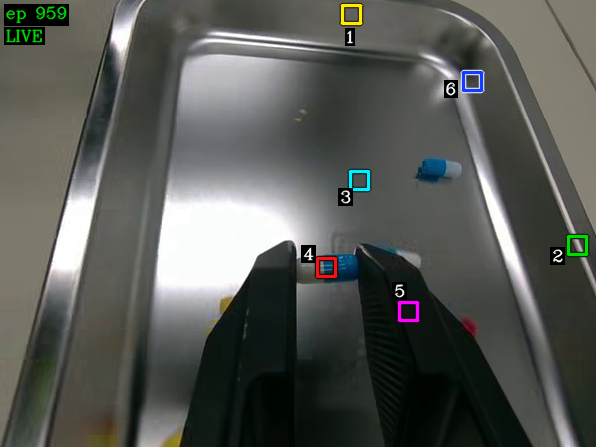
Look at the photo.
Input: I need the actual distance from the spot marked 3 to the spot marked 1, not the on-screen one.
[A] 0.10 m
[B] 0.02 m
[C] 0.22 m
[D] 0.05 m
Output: A
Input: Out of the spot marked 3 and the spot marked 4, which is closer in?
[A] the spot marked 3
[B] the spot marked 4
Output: B
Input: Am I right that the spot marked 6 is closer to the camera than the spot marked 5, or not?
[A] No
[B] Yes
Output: A
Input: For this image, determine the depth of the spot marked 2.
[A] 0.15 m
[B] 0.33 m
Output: A
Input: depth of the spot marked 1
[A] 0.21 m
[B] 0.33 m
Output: A
